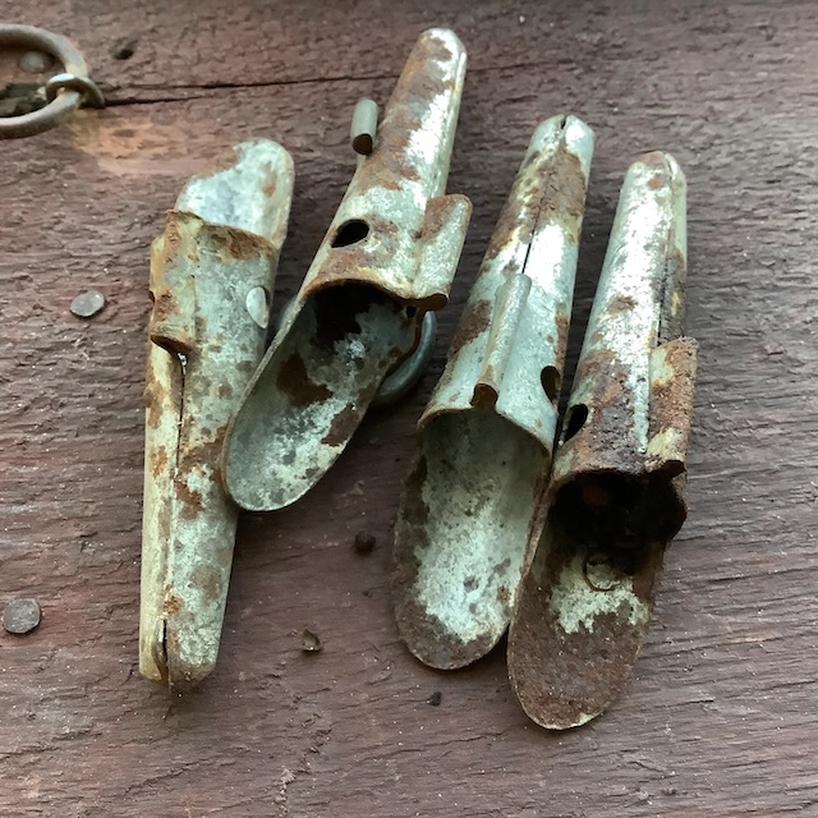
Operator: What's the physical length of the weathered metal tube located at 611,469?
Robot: My estimate is 93 mm.
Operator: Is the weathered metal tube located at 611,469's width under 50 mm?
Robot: yes
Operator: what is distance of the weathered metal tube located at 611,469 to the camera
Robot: 223 mm from the camera.
